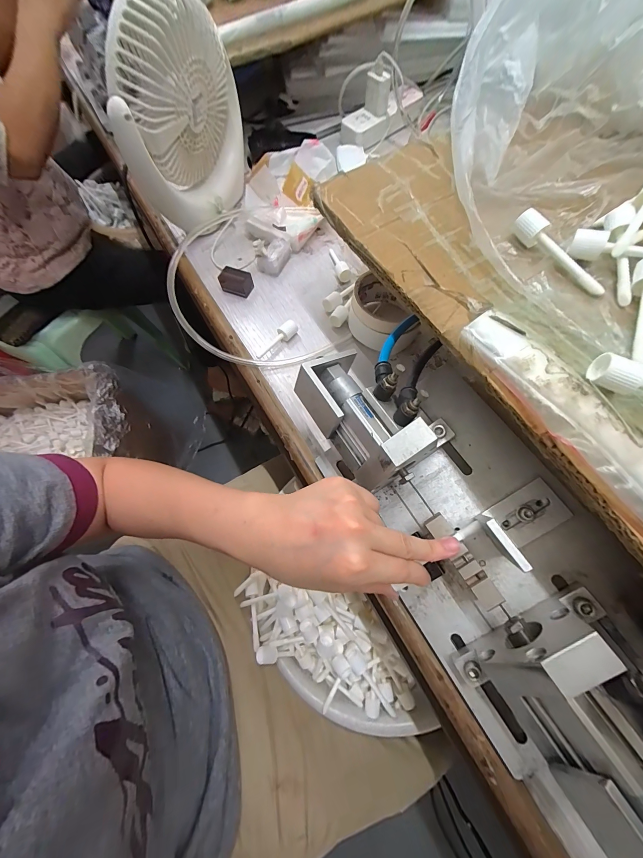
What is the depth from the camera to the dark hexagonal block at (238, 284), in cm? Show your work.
Opposite edges: (217, 276), (253, 287)
Physical span parallel to the image plane: about 5.2 cm
Span in pixels = sqrt((253 - 217)^2 + (287 - 276)^2) = 38 px
Focal length: about 310 px
Depth = focal length * physical span / span in pixels = 310 * 5.2 / 38 = 42.4 cm
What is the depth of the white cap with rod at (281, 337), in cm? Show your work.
Opposite edges: (259, 359), (295, 323)
Physical span parallel to the image plane: about 6.3 cm
Span in pixels = sqrt((295 - 259)^2 + (359 - 323)^2) = 51 px
Depth = focal length * physical span / span in pixels = 310 * 6.3 / 51 = 38.3 cm
